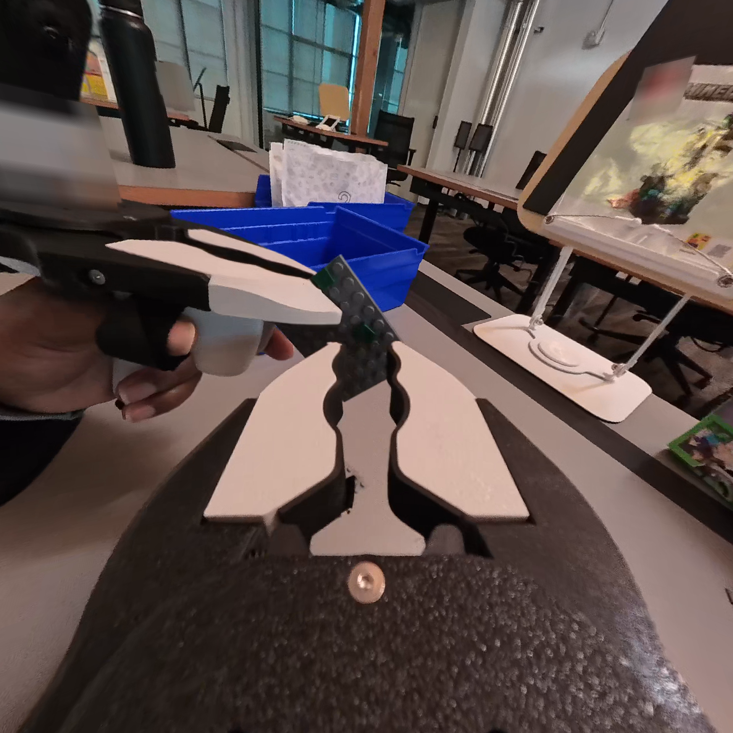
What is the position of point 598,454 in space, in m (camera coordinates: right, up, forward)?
(0.243, -0.093, 0.323)

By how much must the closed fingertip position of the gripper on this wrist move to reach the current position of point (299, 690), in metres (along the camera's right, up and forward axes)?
(-0.009, -0.050, -0.105)

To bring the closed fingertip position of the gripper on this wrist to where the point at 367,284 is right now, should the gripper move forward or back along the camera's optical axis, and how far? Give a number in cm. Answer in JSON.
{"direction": "forward", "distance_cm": 26.8}

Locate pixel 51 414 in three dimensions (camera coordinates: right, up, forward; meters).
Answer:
(-0.172, -0.026, 0.168)

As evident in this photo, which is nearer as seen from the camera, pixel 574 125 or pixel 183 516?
pixel 183 516

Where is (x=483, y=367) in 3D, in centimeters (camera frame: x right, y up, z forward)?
(15.8, -0.2, 41.4)

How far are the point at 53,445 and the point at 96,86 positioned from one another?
3.034 meters

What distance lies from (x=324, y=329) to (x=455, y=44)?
6.022 meters

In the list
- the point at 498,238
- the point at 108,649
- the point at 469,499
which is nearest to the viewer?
the point at 108,649

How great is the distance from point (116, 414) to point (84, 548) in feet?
0.365

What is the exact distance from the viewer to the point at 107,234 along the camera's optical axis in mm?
129

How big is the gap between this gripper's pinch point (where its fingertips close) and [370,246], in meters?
0.430

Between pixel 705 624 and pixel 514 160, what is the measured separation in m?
5.403

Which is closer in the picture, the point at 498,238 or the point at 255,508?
the point at 255,508

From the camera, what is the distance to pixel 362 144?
307.7 centimetres

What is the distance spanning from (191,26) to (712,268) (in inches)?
286.65

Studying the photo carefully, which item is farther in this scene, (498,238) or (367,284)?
(498,238)

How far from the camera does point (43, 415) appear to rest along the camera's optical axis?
165 mm

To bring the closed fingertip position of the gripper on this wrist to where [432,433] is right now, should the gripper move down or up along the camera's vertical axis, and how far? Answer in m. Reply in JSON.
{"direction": "down", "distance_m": 0.027}

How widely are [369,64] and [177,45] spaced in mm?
3370

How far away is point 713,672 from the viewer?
0.624 feet

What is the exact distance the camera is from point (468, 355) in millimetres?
433

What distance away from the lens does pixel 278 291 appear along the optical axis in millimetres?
128

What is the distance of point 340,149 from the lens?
3693 millimetres

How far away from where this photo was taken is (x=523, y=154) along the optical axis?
13.697 feet

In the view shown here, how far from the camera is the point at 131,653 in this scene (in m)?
0.042

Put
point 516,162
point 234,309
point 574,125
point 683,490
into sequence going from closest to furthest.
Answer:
1. point 234,309
2. point 683,490
3. point 574,125
4. point 516,162
